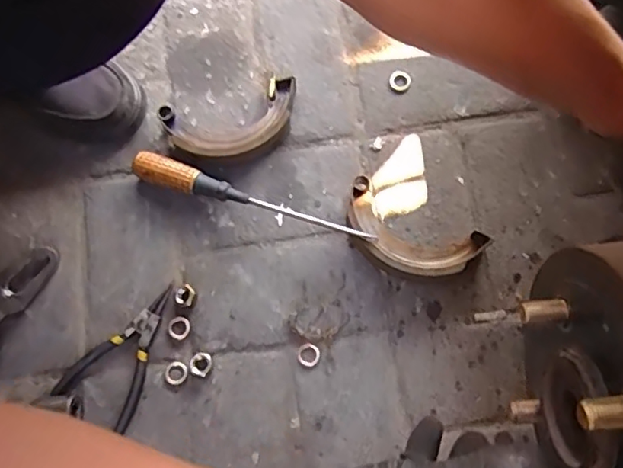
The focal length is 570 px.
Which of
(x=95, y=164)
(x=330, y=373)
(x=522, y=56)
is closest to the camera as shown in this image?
(x=522, y=56)

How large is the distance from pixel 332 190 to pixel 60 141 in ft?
0.941

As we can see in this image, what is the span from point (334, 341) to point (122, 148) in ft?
0.967

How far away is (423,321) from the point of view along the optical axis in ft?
1.813

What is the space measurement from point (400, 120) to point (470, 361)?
25.3 centimetres

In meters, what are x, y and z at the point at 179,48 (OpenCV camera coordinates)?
(-0.144, -0.202, 0.622)

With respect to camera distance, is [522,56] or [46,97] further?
[46,97]

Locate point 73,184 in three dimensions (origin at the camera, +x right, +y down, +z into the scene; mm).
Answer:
(-248, -52, 595)

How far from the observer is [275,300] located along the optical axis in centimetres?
55.7

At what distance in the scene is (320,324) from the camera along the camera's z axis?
548mm

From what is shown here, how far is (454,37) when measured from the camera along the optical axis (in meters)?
0.316

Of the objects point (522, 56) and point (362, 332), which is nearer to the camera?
point (522, 56)

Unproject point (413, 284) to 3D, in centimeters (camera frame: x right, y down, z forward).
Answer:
(10.0, 5.0, 55.8)

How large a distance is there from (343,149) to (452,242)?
0.484ft

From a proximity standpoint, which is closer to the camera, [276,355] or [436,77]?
[276,355]

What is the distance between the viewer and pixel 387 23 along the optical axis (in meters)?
0.335

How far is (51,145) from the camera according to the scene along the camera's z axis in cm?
59.7

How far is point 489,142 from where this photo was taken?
59.1 centimetres

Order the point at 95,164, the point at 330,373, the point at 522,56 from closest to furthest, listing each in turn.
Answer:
1. the point at 522,56
2. the point at 330,373
3. the point at 95,164

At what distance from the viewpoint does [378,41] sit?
61.9cm

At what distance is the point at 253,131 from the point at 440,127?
195mm

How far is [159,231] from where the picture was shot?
1.907 ft

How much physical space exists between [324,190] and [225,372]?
0.670ft
